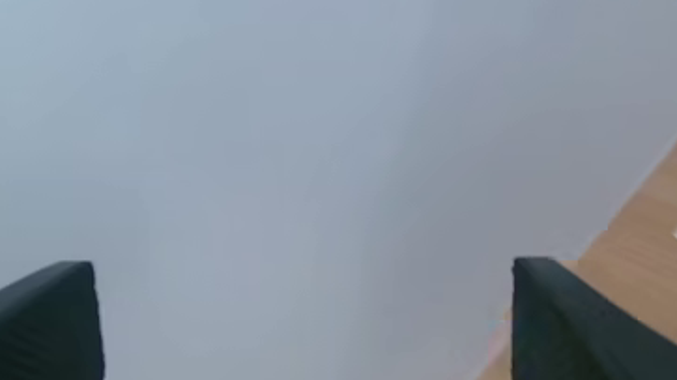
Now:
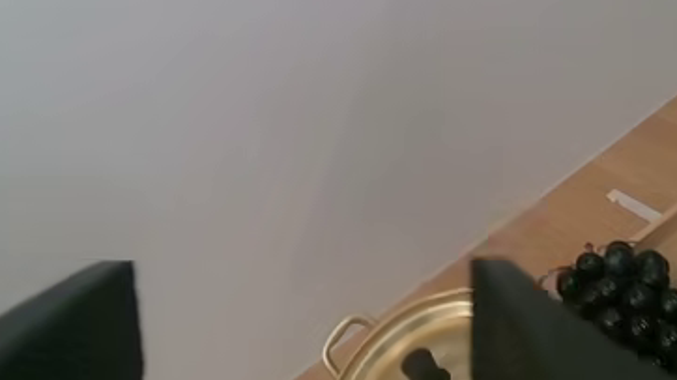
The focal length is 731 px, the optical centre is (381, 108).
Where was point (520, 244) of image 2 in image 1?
hidden
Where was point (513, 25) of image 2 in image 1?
[552, 69]
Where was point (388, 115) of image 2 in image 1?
[433, 206]
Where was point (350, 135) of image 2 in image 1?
[396, 241]
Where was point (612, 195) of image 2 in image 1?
out of view
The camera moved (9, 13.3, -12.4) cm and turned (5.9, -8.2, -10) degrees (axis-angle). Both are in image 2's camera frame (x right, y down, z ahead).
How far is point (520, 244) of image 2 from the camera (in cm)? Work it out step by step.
In image 1: hidden, so can't triangulate
Depth ≈ 67.7 cm
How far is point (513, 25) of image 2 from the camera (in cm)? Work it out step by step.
In image 1: (552, 69)
Lens distortion: small
Corrected for the turn = (552, 69) rotated by (-5.9, 8.2, 10) degrees = (665, 185)
Disparity in y = 185 − 25 = 160 px
Pixels from centre = 185 − 108 = 77 px
Depth = (focal length × move down − pixels from centre × move ahead) ÷ disparity = (731 × 13.3 − 77 × (-12.4)) ÷ 160 = (9722.3 − (-954.8)) ÷ 160 = 10677.1 ÷ 160 = 66.7 cm
